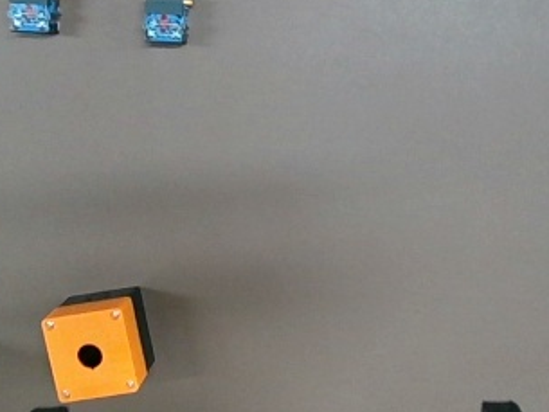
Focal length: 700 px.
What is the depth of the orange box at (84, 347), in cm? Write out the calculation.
Physical span ≈ 8.6 cm
Opposite edges: (49, 355), (148, 335)
Span in pixels = √((148 − 49)² + (355 − 335)²) = 101 px
Distance from the camera = focal length × physical span / span in pixels = 700 × 8.6 / 101 = 59.6 cm
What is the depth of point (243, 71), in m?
0.635
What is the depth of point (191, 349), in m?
0.670
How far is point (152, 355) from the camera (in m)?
0.666
